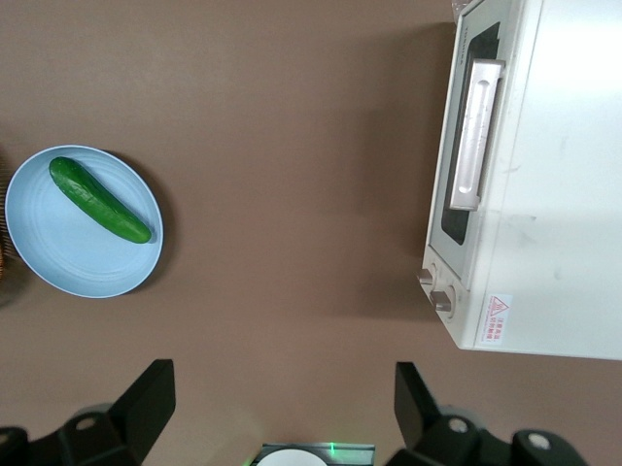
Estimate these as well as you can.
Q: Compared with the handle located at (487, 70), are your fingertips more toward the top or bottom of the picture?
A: bottom
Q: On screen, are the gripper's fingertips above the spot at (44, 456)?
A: yes
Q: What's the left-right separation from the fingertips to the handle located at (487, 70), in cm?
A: right: 16 cm
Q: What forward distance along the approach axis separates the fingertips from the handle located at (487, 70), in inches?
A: approx. 8 in
